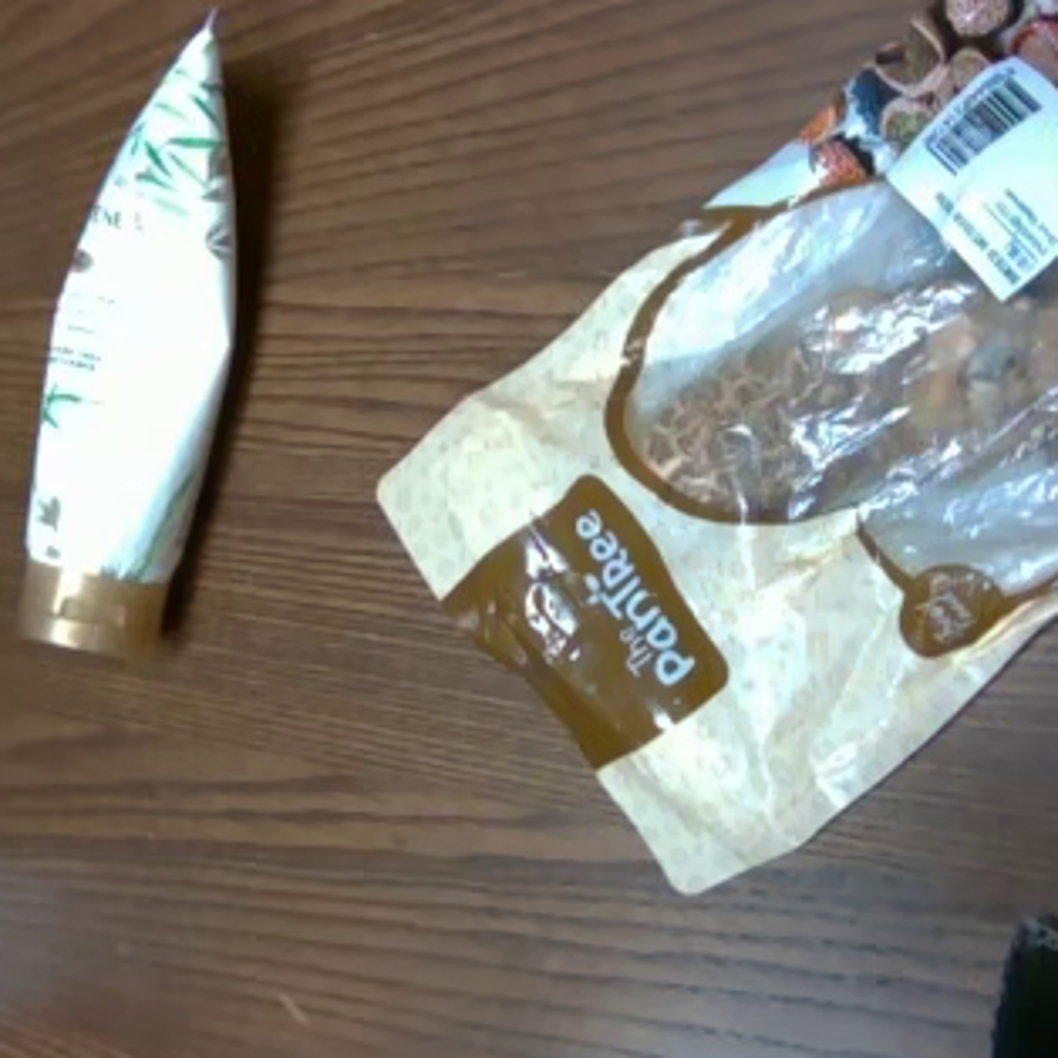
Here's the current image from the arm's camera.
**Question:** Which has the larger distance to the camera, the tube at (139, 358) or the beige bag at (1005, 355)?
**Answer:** The tube

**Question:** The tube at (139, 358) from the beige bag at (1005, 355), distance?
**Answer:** 0.258 metres

